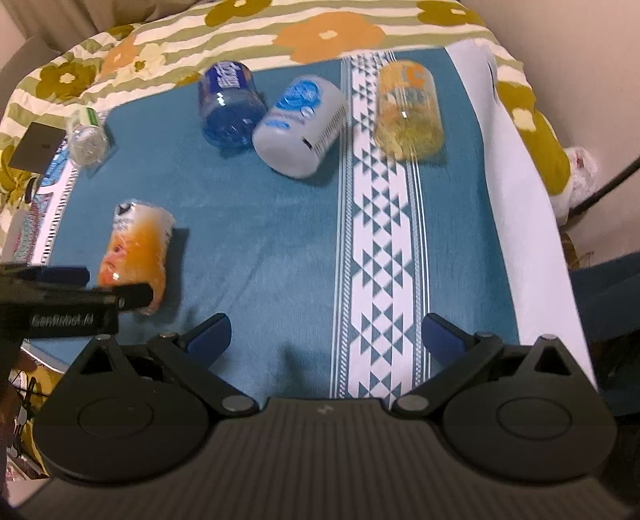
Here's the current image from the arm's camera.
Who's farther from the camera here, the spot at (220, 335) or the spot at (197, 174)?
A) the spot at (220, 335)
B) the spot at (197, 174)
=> B
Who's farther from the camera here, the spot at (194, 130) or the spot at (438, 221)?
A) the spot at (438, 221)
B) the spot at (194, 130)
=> B
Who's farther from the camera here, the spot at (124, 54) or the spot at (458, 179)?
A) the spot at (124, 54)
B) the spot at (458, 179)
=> A
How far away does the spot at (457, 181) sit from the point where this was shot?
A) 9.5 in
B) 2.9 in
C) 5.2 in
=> A
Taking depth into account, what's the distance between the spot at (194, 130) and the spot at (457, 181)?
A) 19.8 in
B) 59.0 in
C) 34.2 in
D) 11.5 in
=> D
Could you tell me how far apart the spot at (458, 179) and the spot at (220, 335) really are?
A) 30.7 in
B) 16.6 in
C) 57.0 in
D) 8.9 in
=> D
